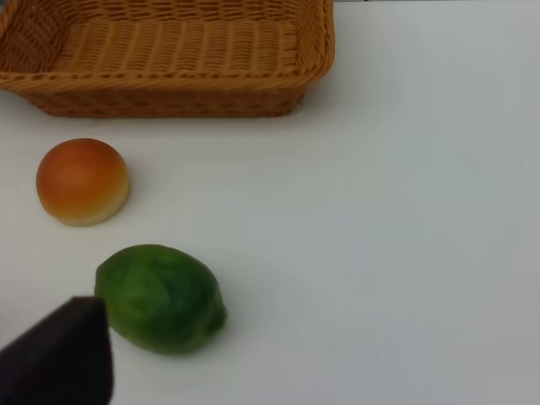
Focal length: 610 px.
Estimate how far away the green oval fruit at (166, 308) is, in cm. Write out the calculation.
Physical size ≈ 7.2 cm
Endpoints: (135, 246), (188, 351)
Apparent size = sqrt((188 - 135)^2 + (351 - 246)^2) = 118 px
Depth = focal length * physical size / apparent size = 610 * 7.2 / 118 = 37.2 cm
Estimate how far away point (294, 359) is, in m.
0.386
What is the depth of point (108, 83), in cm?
47.6
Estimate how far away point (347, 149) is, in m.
0.512
